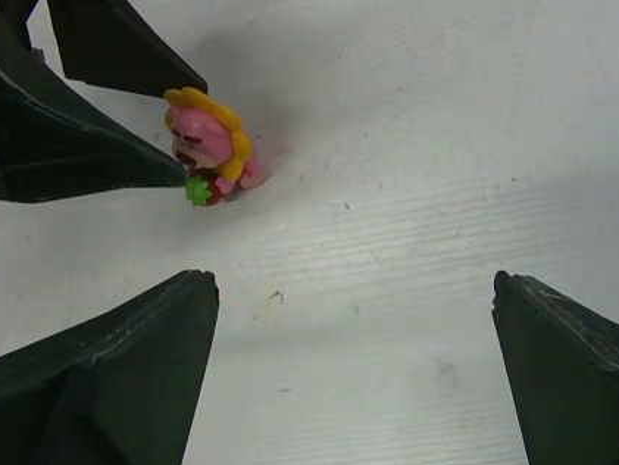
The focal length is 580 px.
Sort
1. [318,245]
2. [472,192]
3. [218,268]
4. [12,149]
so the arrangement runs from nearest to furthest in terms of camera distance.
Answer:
[12,149] → [472,192] → [318,245] → [218,268]

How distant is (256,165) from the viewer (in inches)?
12.82

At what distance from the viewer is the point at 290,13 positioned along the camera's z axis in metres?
0.341

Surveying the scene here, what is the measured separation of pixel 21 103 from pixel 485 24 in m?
0.221

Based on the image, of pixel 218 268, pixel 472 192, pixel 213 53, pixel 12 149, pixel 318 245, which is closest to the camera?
pixel 12 149

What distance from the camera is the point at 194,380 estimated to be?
137 mm

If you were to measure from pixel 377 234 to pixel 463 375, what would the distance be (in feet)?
0.265

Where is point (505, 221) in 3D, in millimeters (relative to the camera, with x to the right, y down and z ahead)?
(94, -5, 273)

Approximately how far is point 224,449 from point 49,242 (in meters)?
0.181

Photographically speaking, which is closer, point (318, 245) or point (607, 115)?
point (607, 115)

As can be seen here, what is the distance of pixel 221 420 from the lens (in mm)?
323

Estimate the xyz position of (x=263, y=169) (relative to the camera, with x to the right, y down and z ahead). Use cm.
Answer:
(-2.6, -3.6, 33.3)

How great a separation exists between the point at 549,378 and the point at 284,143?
9.67 inches

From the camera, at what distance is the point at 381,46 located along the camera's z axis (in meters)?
0.313

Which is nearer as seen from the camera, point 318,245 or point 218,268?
point 318,245

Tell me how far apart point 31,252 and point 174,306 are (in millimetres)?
319

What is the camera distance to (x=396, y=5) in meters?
0.313

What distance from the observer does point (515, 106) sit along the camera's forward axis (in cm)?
27.8

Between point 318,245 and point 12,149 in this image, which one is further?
point 318,245

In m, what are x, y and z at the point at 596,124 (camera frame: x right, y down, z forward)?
(0.136, -0.051, 0.261)

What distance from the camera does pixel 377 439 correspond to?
286mm

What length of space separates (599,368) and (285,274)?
24.3 cm

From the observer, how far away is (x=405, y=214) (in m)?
0.295
